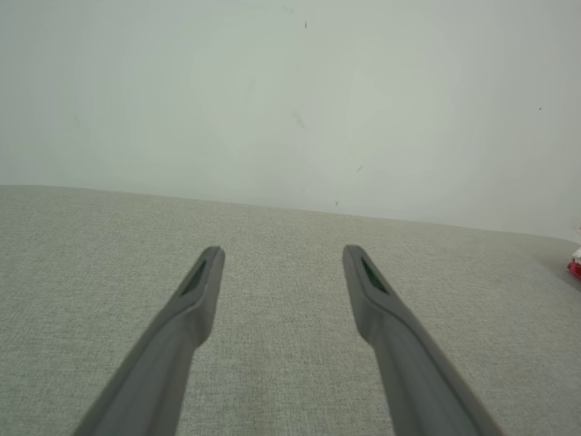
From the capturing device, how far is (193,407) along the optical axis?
0.156 metres

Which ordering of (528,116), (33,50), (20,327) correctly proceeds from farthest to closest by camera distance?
(528,116) → (33,50) → (20,327)

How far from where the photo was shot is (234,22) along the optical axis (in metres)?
0.522

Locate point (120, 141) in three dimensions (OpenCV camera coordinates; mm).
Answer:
(-335, -153, 572)

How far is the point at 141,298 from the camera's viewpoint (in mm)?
216

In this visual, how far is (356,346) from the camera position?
8.43 inches

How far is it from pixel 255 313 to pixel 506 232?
0.494 meters

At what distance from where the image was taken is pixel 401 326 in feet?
0.232

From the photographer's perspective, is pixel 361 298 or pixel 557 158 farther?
pixel 557 158

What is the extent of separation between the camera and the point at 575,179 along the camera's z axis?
2.600ft

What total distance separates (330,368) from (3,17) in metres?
0.716

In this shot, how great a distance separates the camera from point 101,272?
0.234 m

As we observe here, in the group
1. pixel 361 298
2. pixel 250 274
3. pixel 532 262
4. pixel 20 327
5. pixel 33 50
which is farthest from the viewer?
pixel 33 50

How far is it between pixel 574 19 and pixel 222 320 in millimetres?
903

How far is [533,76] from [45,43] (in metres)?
0.970

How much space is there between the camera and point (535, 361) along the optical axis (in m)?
0.235

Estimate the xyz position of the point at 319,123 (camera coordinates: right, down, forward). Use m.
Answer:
(0.063, -0.197, 0.622)

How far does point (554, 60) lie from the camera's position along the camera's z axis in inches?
25.39

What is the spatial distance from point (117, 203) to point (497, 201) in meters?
0.869

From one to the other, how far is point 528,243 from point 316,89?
1.510 ft

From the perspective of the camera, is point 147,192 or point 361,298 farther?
point 147,192

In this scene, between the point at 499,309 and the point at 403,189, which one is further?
the point at 403,189

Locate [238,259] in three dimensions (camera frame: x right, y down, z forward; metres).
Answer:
(-0.048, 0.040, 0.279)
